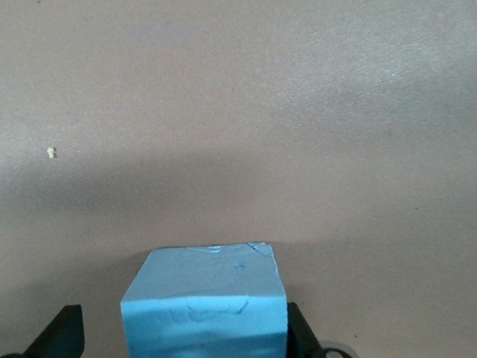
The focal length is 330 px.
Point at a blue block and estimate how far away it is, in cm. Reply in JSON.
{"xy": [204, 310], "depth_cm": 11.6}
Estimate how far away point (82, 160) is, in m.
0.17
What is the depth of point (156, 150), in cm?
16.5
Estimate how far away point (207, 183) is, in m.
0.17
